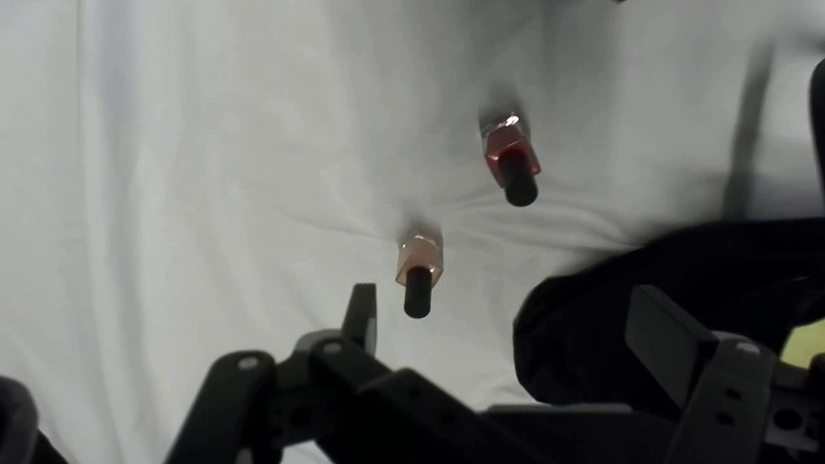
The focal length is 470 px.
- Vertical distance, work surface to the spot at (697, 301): 7cm
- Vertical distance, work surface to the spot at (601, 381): 9cm
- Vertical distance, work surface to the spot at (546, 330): 3cm
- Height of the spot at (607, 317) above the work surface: 5cm
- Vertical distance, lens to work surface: 30cm
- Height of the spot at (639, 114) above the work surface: 0cm
